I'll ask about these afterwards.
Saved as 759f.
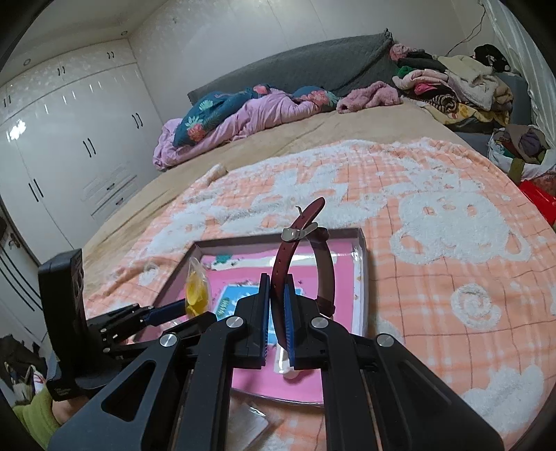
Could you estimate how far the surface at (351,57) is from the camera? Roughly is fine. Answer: approx. 4 ft
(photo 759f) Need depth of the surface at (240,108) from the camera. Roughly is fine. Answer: approx. 4 ft
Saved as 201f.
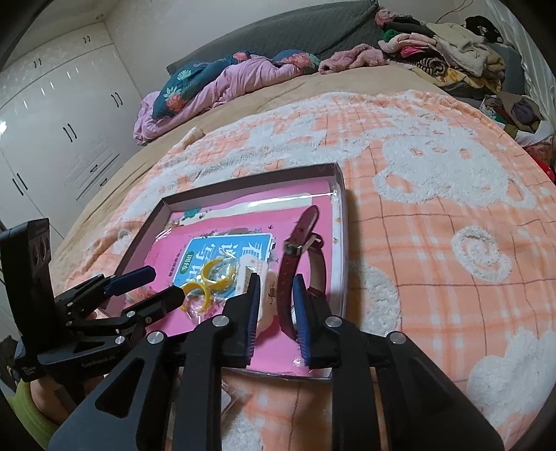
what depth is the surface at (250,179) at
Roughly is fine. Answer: approx. 1 ft
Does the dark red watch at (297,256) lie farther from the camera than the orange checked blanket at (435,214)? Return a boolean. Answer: false
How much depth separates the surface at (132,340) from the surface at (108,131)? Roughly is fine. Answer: approx. 5 ft
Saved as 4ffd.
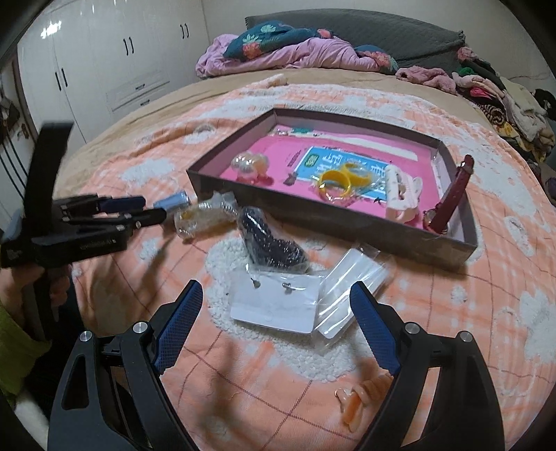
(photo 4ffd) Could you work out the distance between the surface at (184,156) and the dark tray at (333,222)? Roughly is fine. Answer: approx. 1 ft
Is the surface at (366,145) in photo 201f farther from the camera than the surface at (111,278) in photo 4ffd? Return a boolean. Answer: true
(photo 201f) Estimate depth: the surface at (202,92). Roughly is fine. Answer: approx. 4 ft
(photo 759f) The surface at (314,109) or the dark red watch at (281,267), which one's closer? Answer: the dark red watch at (281,267)
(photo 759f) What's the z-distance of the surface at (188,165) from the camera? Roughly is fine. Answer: approx. 4 ft
